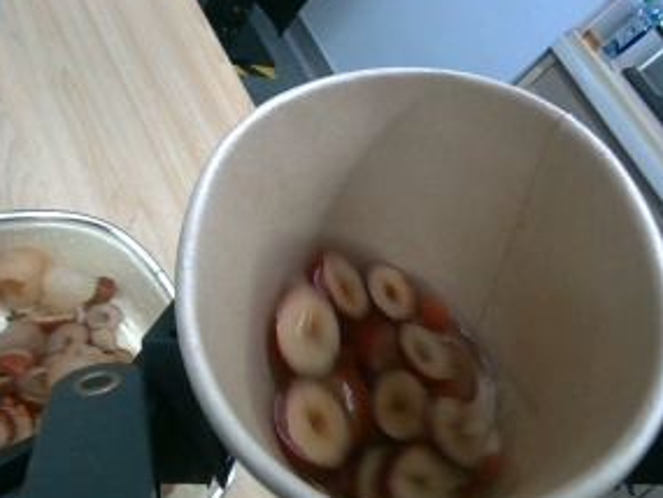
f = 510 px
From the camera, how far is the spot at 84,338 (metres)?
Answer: 0.205
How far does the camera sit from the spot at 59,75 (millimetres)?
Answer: 419
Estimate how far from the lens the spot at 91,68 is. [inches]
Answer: 17.4
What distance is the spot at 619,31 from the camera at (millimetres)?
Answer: 1248
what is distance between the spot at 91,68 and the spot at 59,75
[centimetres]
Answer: 3.2
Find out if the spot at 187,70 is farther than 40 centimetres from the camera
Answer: yes
